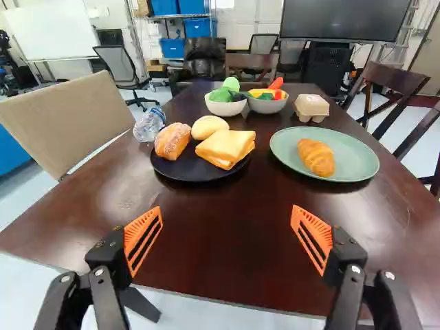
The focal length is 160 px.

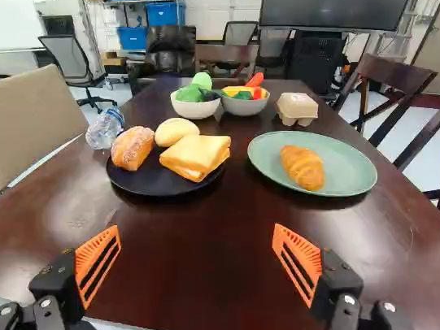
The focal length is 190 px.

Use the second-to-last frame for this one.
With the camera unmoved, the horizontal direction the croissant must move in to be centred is left.
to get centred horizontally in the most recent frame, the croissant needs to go left.
